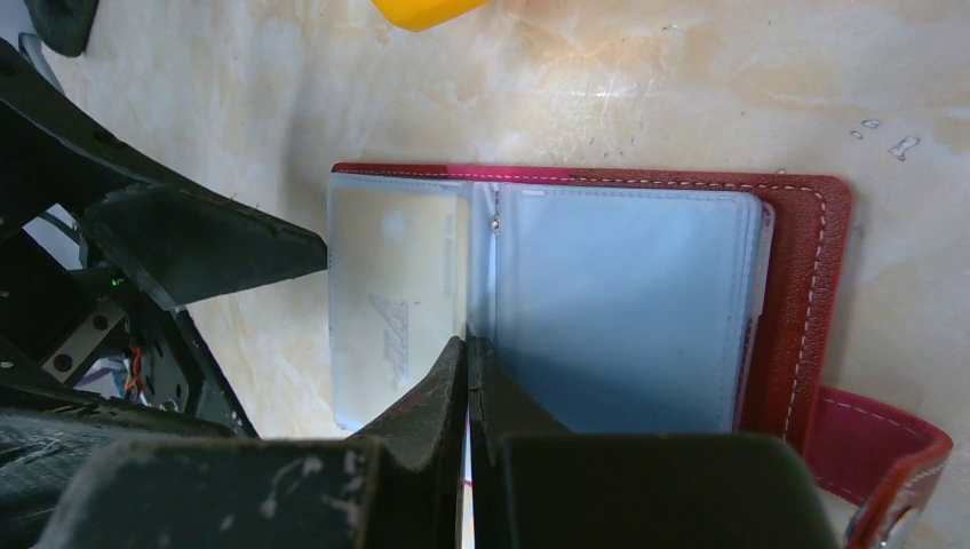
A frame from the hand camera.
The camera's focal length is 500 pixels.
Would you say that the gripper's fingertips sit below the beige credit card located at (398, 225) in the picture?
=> Yes.
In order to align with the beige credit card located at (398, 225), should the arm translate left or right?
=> left
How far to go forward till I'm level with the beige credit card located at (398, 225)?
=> 0.032 meters ahead.
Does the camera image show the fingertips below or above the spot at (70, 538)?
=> In the camera image, the fingertips are above the spot at (70, 538).
